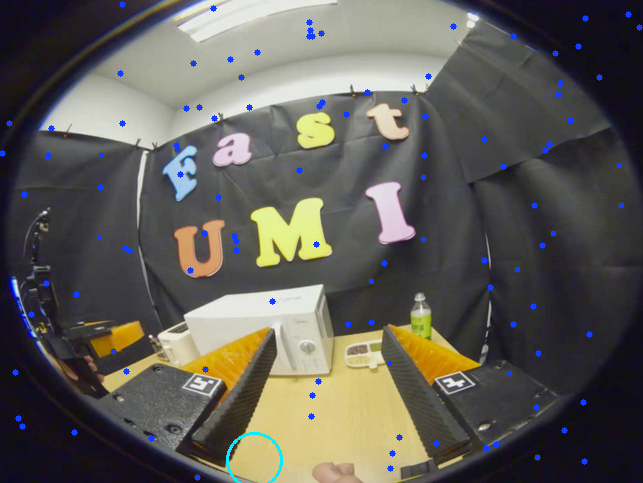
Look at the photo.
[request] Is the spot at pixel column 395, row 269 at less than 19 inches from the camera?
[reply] nope
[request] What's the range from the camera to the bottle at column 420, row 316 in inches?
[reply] I'd say 20.3 inches.
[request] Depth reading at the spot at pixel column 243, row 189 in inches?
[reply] About 37.6 inches.
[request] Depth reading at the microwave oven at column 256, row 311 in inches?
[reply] Its depth is about 20.3 inches.
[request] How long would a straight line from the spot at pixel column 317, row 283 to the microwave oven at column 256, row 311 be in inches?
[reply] Estimated: 15.4 inches.
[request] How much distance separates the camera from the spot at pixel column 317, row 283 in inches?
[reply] The camera is 34.5 inches from the spot at pixel column 317, row 283.
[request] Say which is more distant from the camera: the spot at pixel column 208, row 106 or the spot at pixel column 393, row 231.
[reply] That would be the spot at pixel column 208, row 106.
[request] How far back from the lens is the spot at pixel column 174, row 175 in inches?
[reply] The depth is 37.2 inches.
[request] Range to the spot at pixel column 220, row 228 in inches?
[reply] Roughly 36.8 inches from the viewpoint.
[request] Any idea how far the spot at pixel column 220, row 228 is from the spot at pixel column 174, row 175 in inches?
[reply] Approximately 19.3 inches.
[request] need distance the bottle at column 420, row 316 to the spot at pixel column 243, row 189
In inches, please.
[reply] About 37.0 inches apart.
